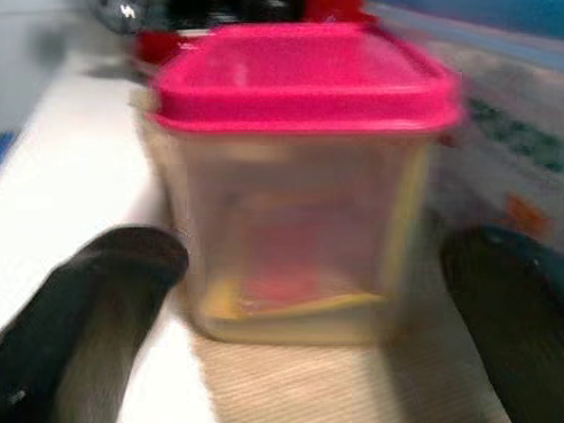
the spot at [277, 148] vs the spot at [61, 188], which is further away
The spot at [61, 188].

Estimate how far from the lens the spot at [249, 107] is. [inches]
~3.6 inches.

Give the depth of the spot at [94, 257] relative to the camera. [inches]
~3.1 inches.

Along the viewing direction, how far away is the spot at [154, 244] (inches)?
~3.8 inches.

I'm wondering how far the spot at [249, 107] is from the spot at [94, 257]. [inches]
~1.6 inches.

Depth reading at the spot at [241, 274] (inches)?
~4.6 inches.

